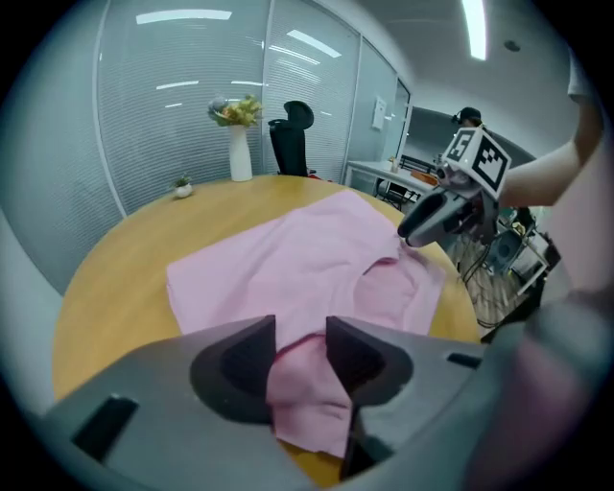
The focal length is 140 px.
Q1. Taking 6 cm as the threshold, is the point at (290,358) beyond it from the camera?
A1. yes

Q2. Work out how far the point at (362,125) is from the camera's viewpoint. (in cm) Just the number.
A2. 143.0

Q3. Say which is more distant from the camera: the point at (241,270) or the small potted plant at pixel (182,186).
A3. small potted plant at pixel (182,186)

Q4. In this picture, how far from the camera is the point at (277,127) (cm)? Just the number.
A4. 68.6

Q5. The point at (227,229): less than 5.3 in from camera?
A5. no

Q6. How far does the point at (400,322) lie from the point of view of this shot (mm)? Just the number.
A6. 144

